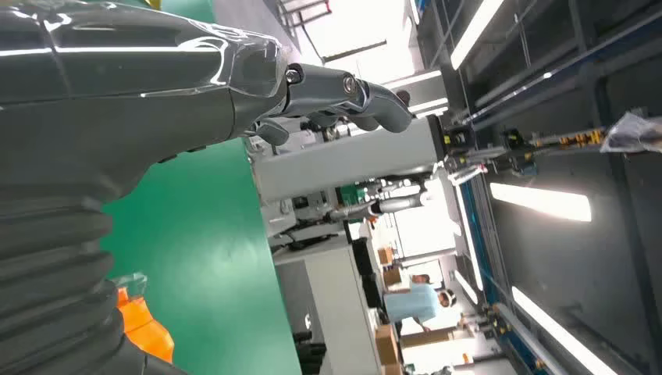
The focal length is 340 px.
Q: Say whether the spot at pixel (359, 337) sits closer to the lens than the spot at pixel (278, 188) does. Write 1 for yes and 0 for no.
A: 0
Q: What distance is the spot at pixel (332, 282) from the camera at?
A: 2.37 m
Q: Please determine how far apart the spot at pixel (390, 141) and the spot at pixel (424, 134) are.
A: 0.15 m
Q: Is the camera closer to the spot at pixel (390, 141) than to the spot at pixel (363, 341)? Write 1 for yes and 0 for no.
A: 1
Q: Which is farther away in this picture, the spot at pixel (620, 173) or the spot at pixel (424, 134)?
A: the spot at pixel (620, 173)
